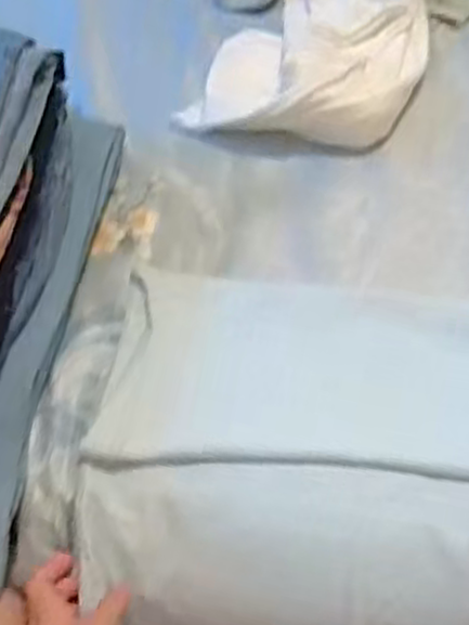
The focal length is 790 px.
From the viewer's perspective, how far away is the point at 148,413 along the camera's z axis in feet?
2.03

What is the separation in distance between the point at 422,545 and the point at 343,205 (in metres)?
0.33

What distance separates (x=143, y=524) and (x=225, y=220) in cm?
29.0

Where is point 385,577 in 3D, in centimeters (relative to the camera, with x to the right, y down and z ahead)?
(10.9, 19.3, 55.8)

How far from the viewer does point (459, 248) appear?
704 mm

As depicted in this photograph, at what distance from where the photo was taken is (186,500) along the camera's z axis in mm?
571

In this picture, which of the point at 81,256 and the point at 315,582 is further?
the point at 81,256

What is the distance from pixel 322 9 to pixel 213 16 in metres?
0.12

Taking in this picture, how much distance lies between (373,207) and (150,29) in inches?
13.65

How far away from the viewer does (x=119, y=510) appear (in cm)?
59.1

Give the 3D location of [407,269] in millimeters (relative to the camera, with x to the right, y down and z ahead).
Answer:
(154, -38, 695)

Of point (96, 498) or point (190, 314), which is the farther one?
point (190, 314)

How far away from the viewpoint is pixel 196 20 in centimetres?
90.4

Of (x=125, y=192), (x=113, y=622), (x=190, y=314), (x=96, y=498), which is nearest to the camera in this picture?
(x=113, y=622)

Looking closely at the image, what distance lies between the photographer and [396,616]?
563 mm

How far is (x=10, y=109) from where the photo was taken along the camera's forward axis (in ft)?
2.08

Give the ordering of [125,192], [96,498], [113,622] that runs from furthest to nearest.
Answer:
[125,192]
[96,498]
[113,622]

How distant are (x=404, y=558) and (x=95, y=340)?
299 millimetres

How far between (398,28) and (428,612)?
0.58 metres

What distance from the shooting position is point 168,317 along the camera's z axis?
673 millimetres

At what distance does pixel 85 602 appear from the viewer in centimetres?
57.3

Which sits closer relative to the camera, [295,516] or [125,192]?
[295,516]

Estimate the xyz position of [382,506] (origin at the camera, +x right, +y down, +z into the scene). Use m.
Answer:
(0.107, 0.140, 0.558)
